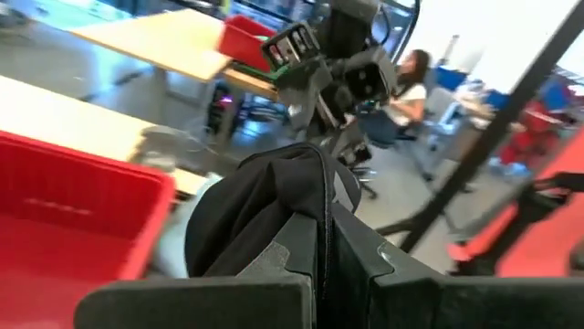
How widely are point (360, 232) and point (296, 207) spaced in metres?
0.026

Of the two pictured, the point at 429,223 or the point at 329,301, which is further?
the point at 429,223

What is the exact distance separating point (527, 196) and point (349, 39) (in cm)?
63.8

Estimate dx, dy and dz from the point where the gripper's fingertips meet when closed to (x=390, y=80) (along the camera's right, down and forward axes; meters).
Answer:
(0.109, -0.127, 0.259)

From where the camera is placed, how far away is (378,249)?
2.74 inches

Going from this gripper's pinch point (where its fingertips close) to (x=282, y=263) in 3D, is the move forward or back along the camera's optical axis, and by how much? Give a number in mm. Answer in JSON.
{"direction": "back", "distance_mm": 46}

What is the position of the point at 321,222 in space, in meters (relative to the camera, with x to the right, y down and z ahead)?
(0.008, 0.017, 0.090)

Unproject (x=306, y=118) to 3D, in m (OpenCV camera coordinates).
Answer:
(0.013, -0.053, 0.323)

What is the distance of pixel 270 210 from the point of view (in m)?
0.109

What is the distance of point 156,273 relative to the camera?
522 millimetres

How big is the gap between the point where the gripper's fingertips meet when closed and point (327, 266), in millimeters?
24

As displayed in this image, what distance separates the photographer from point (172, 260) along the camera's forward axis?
534 millimetres

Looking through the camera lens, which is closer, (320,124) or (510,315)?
(510,315)

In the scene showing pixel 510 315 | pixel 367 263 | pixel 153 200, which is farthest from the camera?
pixel 153 200

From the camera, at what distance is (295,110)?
335 mm

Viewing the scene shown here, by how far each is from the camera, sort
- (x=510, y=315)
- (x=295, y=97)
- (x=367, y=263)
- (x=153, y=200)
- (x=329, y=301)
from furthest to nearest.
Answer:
1. (x=153, y=200)
2. (x=295, y=97)
3. (x=329, y=301)
4. (x=367, y=263)
5. (x=510, y=315)

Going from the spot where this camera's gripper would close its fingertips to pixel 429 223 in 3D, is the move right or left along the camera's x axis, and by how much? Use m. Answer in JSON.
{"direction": "right", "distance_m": 0.342}

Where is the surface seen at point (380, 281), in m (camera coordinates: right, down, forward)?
(0.016, 0.022, 0.056)

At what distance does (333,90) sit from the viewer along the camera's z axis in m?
0.371

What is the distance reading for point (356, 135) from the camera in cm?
38.3

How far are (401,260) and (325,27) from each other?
0.382 m

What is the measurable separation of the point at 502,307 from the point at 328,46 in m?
0.399

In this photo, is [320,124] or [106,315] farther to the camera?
[320,124]

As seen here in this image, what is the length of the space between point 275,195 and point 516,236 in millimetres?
877

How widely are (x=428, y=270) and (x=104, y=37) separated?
5.958 feet

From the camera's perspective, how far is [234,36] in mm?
1831

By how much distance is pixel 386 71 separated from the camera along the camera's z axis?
363 mm
